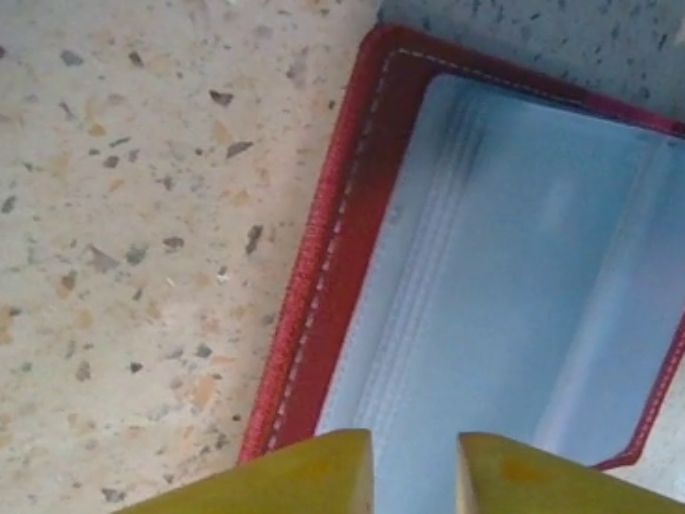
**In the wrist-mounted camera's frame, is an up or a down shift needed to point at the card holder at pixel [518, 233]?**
up

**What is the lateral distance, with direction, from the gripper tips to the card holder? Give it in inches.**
right: 0.7

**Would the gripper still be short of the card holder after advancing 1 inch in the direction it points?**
yes

